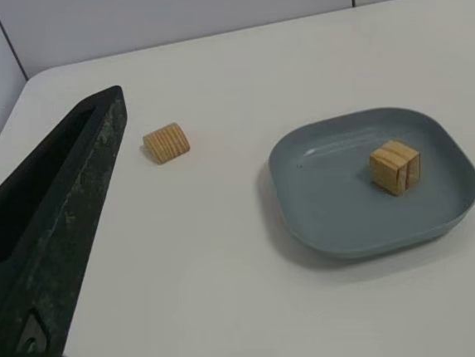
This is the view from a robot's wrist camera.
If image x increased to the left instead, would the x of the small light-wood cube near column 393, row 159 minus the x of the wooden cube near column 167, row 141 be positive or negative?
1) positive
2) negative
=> 2
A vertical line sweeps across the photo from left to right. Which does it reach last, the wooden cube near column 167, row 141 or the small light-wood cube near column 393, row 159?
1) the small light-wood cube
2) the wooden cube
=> 1
